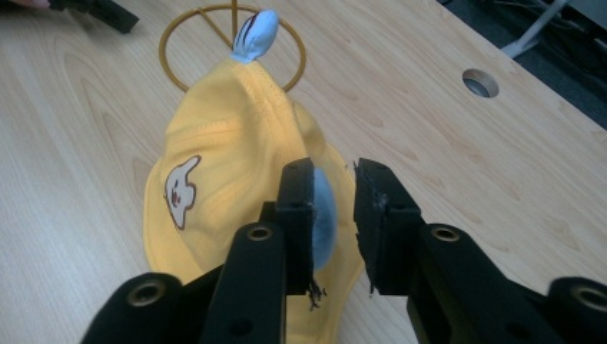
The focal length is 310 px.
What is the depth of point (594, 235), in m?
0.313
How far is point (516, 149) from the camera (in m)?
0.352
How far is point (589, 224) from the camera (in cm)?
31.8
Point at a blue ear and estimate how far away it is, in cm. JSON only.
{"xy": [255, 36], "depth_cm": 17.3}
